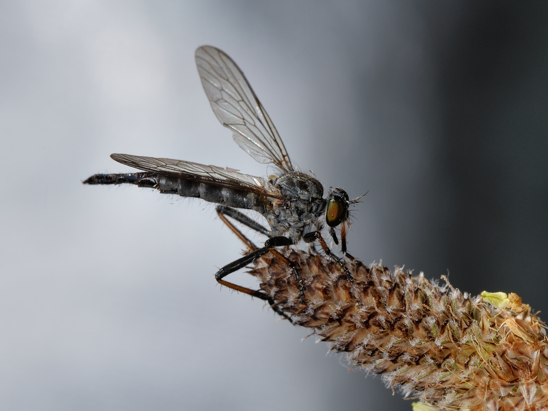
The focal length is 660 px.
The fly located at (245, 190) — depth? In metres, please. 0.038
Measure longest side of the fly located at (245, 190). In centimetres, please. 1.5
